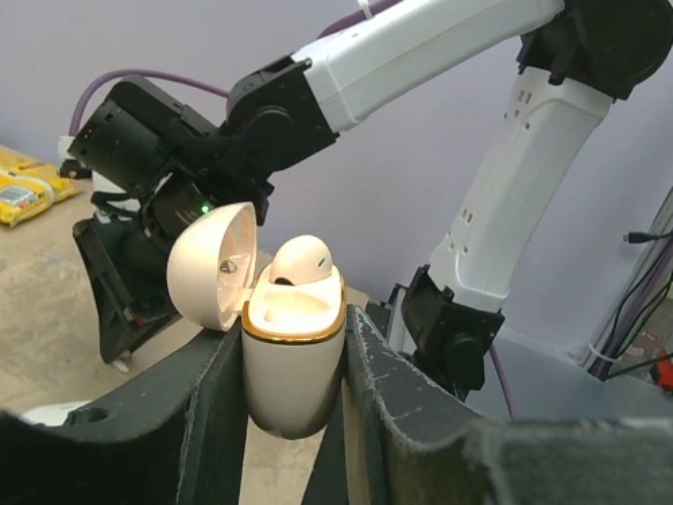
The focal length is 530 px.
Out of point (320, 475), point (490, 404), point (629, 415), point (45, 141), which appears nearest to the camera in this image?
point (320, 475)

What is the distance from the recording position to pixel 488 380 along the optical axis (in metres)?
0.66

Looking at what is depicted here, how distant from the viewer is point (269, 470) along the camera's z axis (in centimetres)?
41.9

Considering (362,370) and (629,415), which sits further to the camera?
(629,415)

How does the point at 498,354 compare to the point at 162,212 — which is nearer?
the point at 162,212

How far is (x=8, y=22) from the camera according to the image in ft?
2.59

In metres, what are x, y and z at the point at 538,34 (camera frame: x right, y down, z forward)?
(0.149, -0.161, 0.383)

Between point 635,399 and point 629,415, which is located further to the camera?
point 635,399

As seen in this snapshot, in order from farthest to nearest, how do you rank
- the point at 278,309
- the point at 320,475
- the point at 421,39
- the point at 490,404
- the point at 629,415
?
the point at 629,415 → the point at 490,404 → the point at 320,475 → the point at 421,39 → the point at 278,309

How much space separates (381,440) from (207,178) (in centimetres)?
31.7

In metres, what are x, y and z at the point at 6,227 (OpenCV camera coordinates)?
(-0.383, -0.029, 0.594)

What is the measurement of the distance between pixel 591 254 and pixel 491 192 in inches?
15.32

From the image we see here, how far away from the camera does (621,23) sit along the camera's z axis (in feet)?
1.14

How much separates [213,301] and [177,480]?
0.05 m

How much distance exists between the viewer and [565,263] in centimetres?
74.2

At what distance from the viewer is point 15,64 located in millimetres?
810

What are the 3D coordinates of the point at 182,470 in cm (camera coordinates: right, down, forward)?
(-1.9, 2.8, 6.7)

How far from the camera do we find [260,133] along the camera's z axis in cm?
34.1

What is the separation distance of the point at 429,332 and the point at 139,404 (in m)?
0.39

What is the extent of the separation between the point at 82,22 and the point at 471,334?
72.0cm

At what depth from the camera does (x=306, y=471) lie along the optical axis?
0.43 meters

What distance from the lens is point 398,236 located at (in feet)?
2.56
